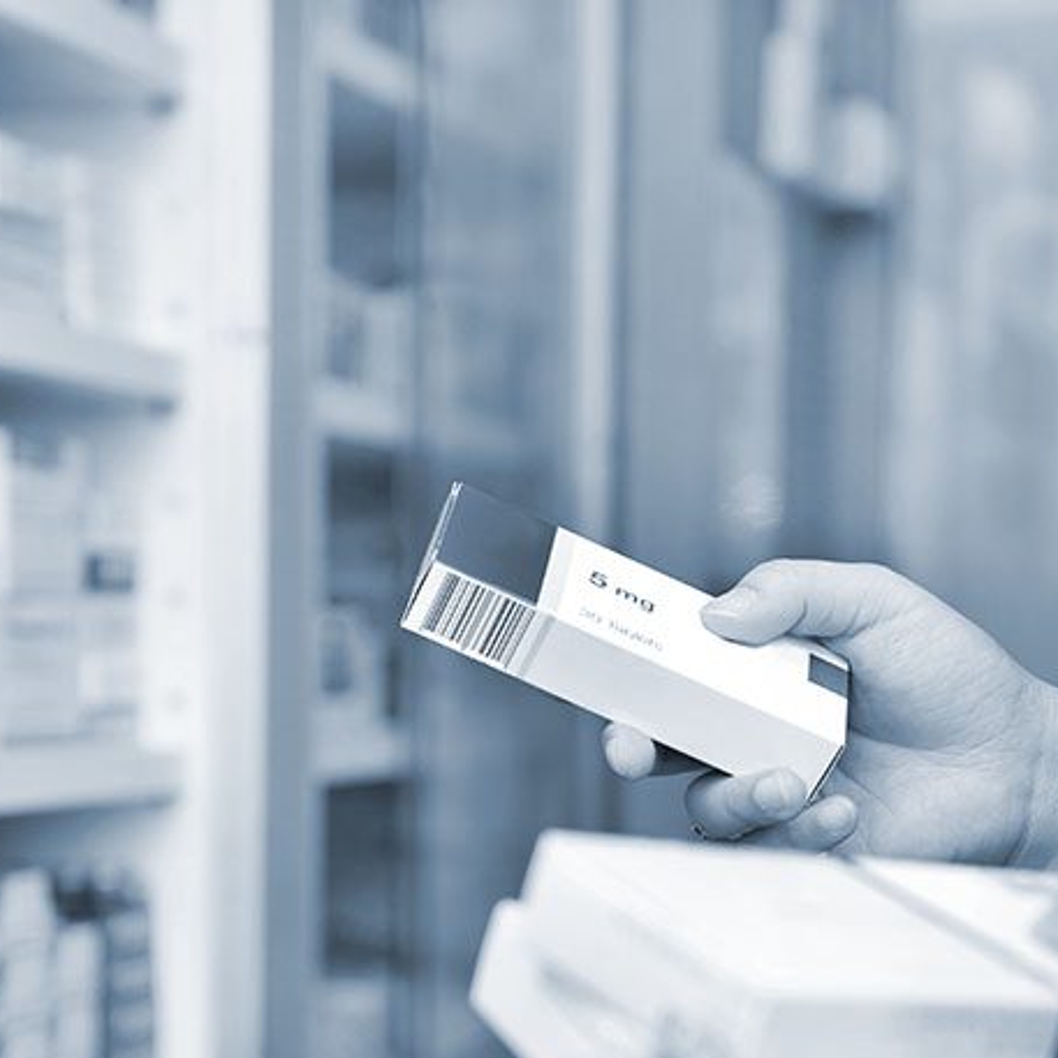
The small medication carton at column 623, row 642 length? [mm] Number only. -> 129
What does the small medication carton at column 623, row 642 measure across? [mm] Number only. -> 43
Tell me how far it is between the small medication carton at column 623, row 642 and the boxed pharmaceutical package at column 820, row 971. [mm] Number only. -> 216
